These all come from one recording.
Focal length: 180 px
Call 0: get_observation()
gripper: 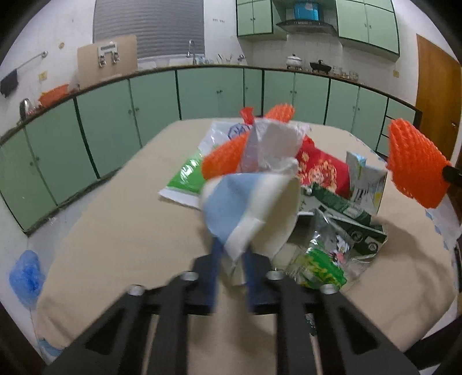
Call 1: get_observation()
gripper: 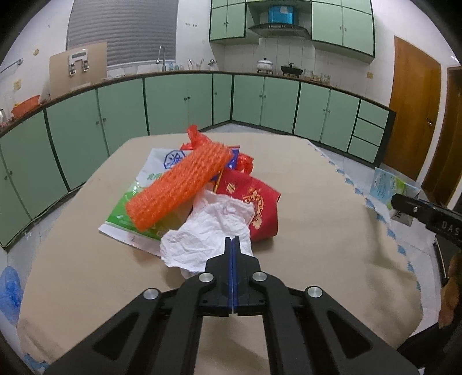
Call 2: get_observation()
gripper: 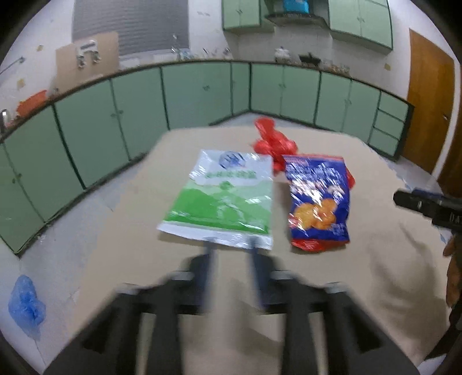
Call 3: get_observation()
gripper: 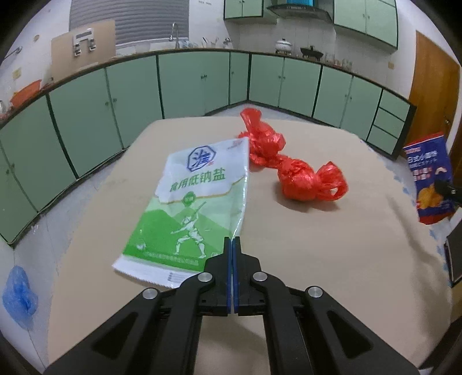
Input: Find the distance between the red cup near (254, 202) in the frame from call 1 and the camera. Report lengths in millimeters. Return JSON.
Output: {"result_mm": 191}
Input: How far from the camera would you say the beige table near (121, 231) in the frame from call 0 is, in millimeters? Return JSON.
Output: {"result_mm": 169}
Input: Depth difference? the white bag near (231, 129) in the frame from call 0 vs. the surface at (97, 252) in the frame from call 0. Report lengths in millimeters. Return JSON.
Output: {"result_mm": 134}
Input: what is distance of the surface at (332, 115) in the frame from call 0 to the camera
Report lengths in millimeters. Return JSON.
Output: {"result_mm": 1687}
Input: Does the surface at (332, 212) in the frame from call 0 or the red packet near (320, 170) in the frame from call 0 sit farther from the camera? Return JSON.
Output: {"result": "red packet near (320, 170) in the frame from call 0"}
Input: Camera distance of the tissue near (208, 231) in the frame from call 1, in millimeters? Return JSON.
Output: {"result_mm": 157}
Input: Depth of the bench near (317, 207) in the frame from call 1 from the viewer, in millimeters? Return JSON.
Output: {"result_mm": 247}
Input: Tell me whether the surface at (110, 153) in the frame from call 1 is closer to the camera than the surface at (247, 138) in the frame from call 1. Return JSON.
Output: {"result": false}
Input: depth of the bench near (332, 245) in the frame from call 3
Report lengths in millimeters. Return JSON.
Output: {"result_mm": 161}
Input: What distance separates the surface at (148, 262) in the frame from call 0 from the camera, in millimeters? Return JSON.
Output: {"result_mm": 142}
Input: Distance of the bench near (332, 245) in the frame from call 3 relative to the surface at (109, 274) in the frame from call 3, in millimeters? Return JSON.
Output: {"result_mm": 229}
